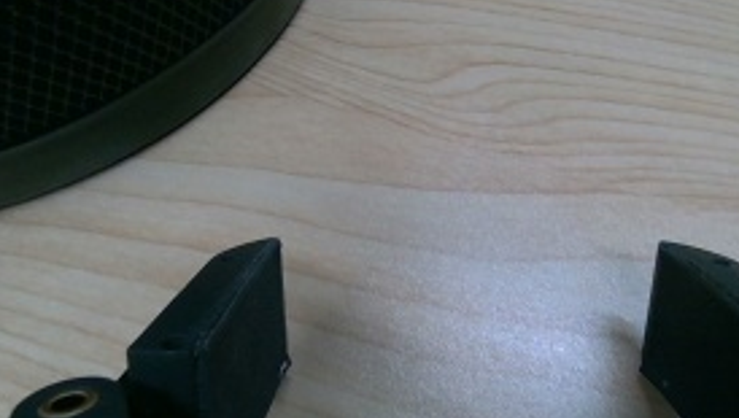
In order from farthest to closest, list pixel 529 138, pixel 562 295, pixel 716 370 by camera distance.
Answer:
pixel 529 138
pixel 562 295
pixel 716 370

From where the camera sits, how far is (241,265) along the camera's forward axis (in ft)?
0.270

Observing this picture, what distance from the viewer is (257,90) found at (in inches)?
5.84

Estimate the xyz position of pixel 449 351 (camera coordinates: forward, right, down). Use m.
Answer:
(0.107, 0.015, 0.027)

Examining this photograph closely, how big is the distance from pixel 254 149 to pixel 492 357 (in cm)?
7.1

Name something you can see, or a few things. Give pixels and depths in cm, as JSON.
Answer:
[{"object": "bin", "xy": [47, 39], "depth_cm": 11.2}]

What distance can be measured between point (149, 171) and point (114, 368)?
0.046 metres

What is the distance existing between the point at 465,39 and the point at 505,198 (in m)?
0.050

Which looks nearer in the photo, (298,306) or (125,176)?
(298,306)

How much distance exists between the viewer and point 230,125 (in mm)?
143

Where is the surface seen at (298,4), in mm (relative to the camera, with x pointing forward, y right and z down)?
(161, -19, -54)

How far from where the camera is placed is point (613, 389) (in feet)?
0.327

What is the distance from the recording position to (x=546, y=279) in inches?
4.44

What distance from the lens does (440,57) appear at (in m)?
0.149

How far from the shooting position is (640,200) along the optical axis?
0.121 metres

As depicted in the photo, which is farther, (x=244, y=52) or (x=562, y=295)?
(x=244, y=52)

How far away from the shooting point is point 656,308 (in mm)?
84
